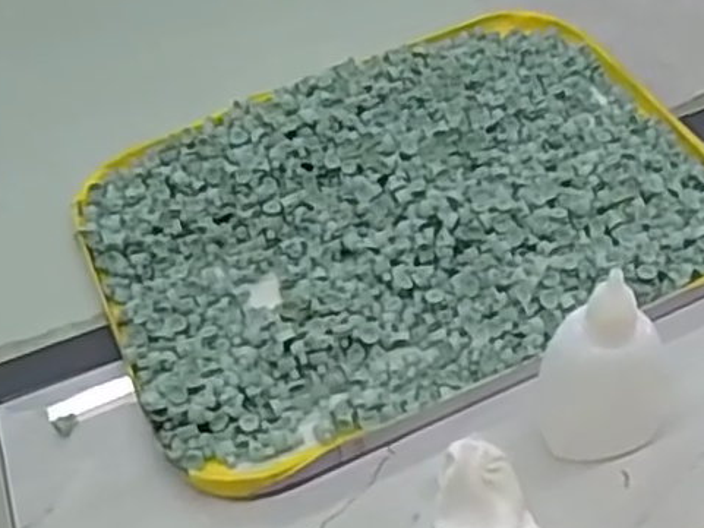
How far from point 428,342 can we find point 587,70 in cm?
18.7

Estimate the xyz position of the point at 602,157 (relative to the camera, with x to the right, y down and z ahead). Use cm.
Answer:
(11.5, -4.9, 44.4)

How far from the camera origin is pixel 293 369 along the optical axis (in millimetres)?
392

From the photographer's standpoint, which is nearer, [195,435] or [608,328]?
[608,328]

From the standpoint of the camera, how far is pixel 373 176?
0.451 metres

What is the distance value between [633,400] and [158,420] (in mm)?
178

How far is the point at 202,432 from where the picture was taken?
1.233 ft

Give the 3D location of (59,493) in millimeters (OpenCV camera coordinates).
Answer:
(-114, 89, 383)

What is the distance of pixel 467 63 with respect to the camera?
495mm

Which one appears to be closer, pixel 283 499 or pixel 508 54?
pixel 283 499

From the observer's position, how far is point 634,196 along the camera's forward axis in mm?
424

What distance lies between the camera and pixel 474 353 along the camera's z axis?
38.7 cm

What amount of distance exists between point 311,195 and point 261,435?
124mm

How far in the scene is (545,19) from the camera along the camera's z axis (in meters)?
0.519

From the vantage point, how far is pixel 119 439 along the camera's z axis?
0.394 meters

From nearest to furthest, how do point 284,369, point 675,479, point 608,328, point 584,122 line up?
point 608,328 → point 675,479 → point 284,369 → point 584,122

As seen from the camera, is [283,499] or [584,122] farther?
[584,122]

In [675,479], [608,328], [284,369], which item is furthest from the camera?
[284,369]

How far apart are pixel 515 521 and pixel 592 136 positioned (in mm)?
197

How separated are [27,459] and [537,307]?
0.701 ft

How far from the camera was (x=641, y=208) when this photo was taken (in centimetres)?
42.1

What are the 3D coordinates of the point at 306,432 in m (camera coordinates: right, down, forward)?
(-0.018, 0.066, 0.381)

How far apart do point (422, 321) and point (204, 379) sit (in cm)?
9.3
